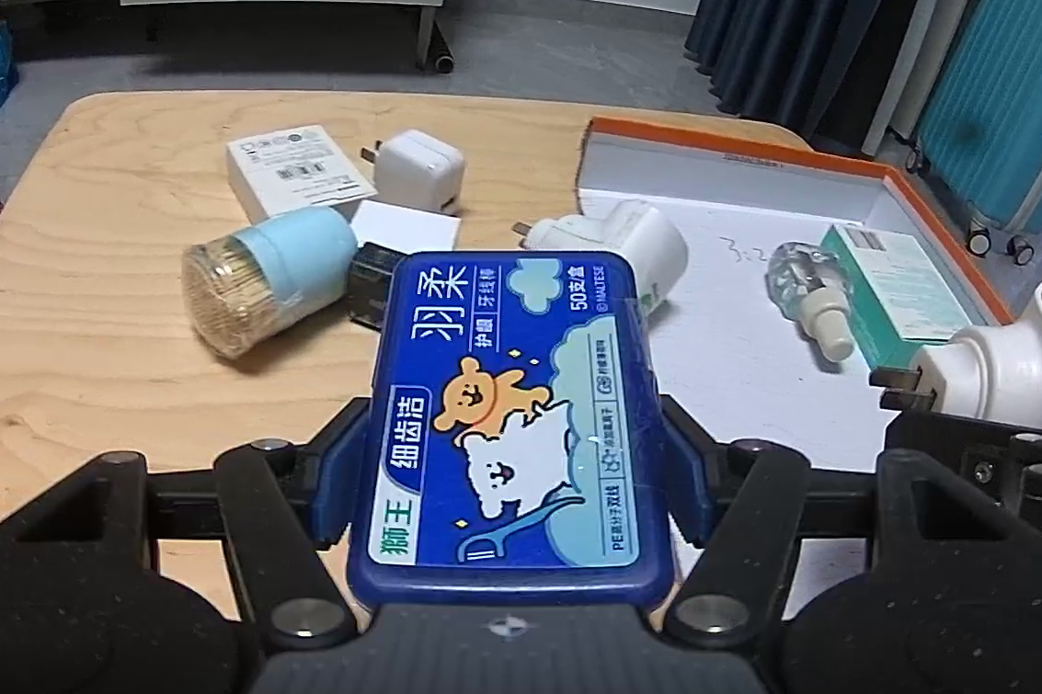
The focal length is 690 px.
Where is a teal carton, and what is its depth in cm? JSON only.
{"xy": [901, 301], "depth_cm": 33.6}
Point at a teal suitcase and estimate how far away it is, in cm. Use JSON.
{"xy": [1034, 73], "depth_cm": 108.1}
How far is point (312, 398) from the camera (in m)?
0.269
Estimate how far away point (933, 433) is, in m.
0.144
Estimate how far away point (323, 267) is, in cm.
27.8
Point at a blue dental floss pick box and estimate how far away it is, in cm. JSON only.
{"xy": [513, 480], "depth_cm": 12.1}
